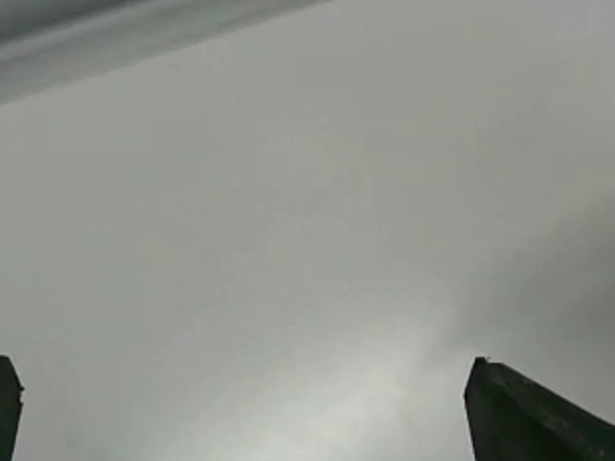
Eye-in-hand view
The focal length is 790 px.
**Judge whether pixel (5, 399) lies more than 7.8 centimetres away from the camera.**
Yep.

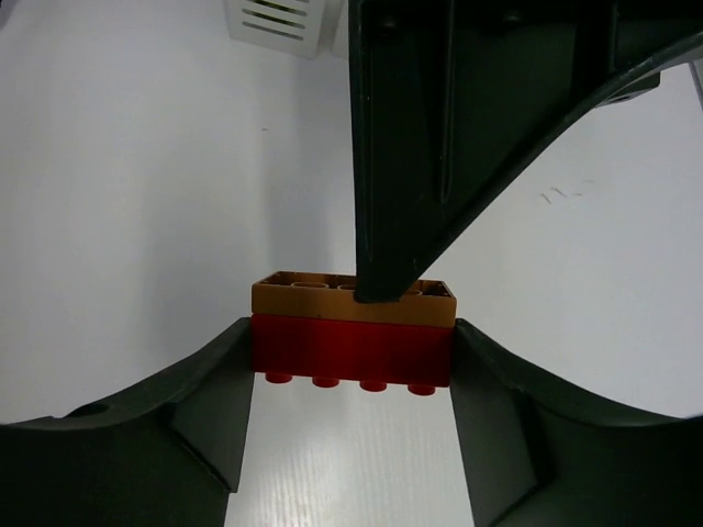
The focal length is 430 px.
**Judge whether pixel (460, 211) lies more than 28 centimetres away from the camera.**
Nope.

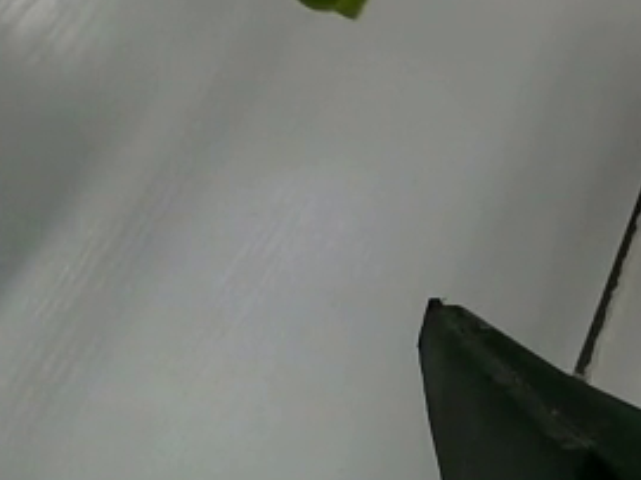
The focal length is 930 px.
**Judge whether pixel (415, 95) lies more than 20 centimetres away from the camera.**
Yep.

